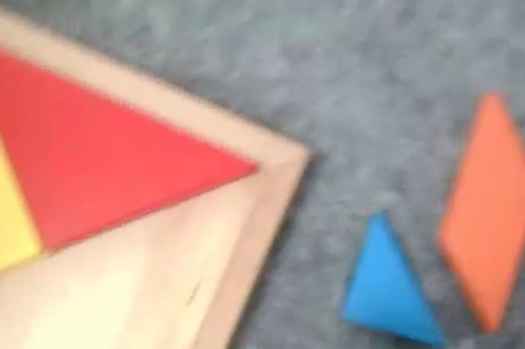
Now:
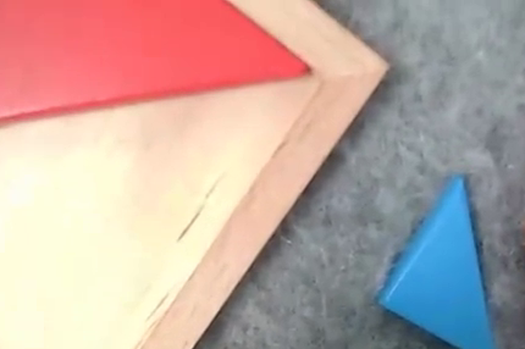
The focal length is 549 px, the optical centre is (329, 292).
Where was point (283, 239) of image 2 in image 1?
[264, 289]
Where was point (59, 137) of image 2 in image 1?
[94, 251]
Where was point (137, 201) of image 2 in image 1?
[154, 283]
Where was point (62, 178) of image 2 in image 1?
[100, 279]
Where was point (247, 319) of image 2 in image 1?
out of view
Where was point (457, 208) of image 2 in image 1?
[380, 234]
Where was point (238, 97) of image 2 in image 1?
[212, 196]
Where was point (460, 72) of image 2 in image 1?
[360, 146]
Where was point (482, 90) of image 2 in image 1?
[379, 154]
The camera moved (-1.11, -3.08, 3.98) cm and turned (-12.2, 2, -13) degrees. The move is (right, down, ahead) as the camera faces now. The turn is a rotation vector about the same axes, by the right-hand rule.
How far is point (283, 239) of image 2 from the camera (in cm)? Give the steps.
In image 1: (264, 289)
Lens distortion: small
With the camera's turn undone = (264, 289) rotated by (12.2, -2, 13) degrees = (258, 153)
Parallax in y = 153 - 239 = -86 px
Pixels from centre = 153 - 292 = -139 px
Depth = (focal length * move down - pixels from centre * move ahead) / parallax = (549 * (-3.08) - (-139) * 3.98) / (-86) = (-1690.92 - (-553.22)) / (-86) = -1137.7 / (-86) = 13.2 cm
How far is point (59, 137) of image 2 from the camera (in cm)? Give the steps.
In image 1: (94, 251)
Lens distortion: small
With the camera's turn undone = (94, 251) rotated by (12.2, -2, 13) degrees = (88, 70)
Parallax in y = 70 - 137 = -67 px
Pixels from centre = 70 - 292 = -222 px
Depth = (focal length * move down - pixels from centre * move ahead) / parallax = (549 * (-3.08) - (-222) * 3.98) / (-67) = (-1690.92 - (-883.56)) / (-67) = -807.36 / (-67) = 12.1 cm
